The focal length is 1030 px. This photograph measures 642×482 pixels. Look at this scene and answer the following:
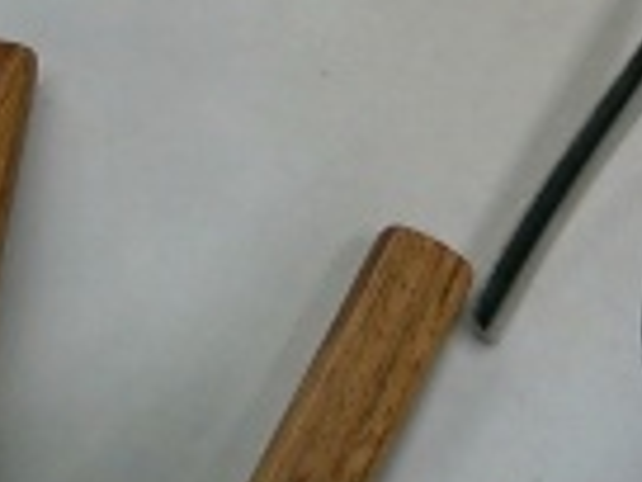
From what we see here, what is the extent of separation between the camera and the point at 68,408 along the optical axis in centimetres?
15.2

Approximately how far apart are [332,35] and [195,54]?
1.08 inches

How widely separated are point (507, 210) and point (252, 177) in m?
0.046

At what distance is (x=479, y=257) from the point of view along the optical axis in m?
0.180

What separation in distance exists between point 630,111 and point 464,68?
0.033 meters

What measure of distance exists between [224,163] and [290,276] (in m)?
0.024

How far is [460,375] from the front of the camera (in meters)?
0.169

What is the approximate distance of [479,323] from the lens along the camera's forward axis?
17.3cm

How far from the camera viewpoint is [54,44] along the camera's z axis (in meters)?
0.180

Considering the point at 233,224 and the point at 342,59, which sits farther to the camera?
the point at 342,59

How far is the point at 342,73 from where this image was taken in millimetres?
192

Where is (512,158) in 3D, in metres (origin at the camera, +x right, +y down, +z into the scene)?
(0.034, -0.016, 0.191)

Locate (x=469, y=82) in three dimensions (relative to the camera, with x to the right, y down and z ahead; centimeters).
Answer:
(2.8, -3.0, 19.7)

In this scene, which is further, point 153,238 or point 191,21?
point 191,21

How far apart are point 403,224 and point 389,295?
22 millimetres

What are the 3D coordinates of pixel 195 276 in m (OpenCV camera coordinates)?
(-0.020, 0.005, 0.166)

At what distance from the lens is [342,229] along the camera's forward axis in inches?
6.94

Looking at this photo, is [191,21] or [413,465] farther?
[191,21]

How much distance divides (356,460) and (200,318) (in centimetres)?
3.3

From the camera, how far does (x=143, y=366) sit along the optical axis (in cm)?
15.7

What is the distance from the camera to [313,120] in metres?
0.185
